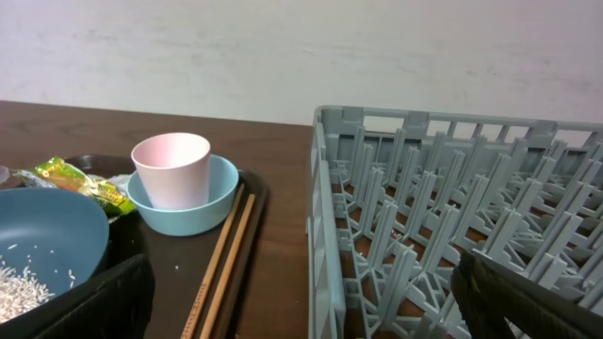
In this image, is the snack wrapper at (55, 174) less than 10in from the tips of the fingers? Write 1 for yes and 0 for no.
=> 0
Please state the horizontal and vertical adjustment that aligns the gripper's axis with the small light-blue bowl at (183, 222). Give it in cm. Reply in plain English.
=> The sideways and vertical offset from the gripper's axis to the small light-blue bowl at (183, 222) is 11.9cm to the left and 10.9cm down.
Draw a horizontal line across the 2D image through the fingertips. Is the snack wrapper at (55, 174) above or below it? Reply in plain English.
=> In the 2D image, the snack wrapper at (55, 174) is above the fingertips.
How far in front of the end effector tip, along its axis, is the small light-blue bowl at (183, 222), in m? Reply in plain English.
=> The gripper's remaining advance to be level with the small light-blue bowl at (183, 222) is 0.187m.
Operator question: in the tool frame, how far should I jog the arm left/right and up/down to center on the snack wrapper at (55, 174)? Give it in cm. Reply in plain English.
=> Aligning the claw with the snack wrapper at (55, 174) in the end effector's frame takes 27.2cm to the left and 7.5cm down.
